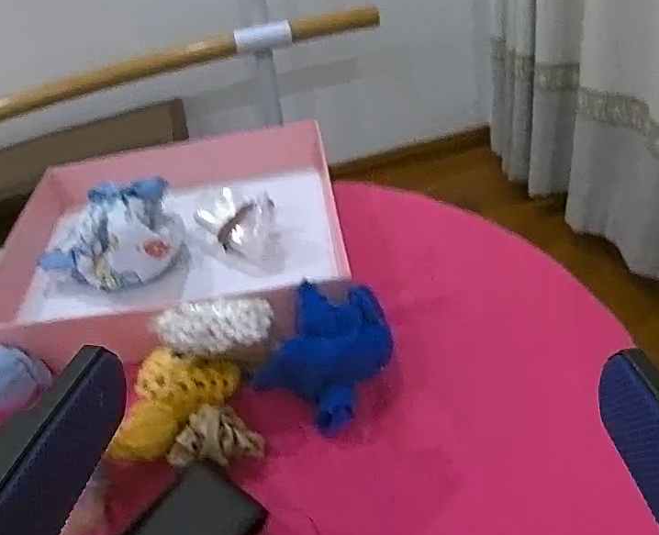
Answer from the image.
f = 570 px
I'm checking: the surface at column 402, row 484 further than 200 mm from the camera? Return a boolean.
true

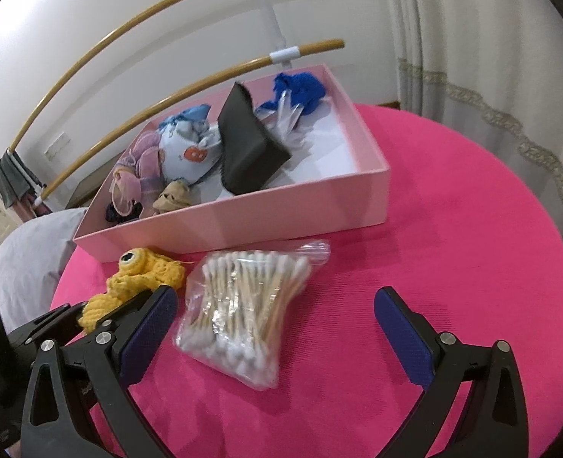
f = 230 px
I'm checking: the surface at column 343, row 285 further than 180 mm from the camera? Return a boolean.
false

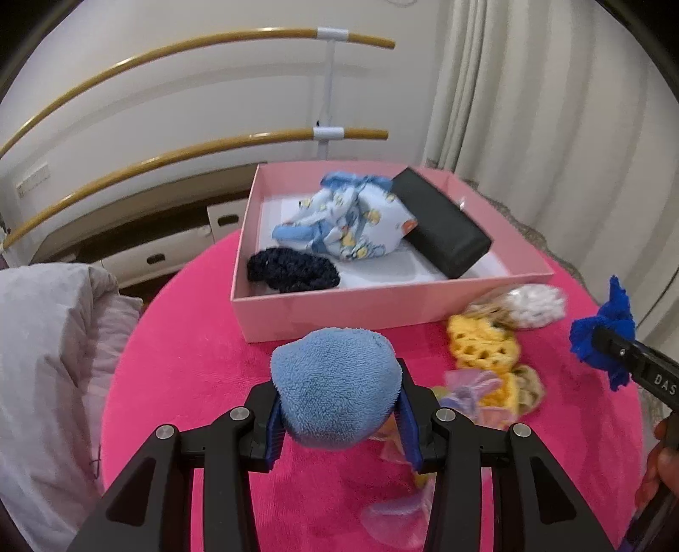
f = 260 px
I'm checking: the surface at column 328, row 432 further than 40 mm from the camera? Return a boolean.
true

